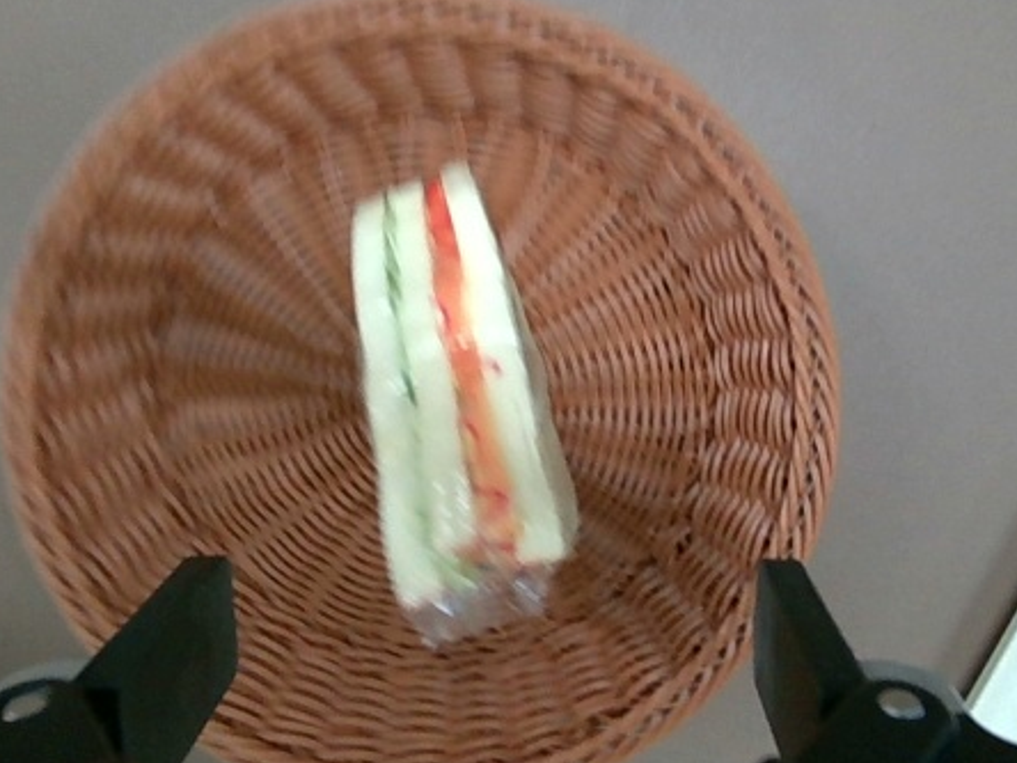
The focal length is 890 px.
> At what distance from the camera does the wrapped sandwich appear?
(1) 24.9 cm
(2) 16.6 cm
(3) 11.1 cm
1
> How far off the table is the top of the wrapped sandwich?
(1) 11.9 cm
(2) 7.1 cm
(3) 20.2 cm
1
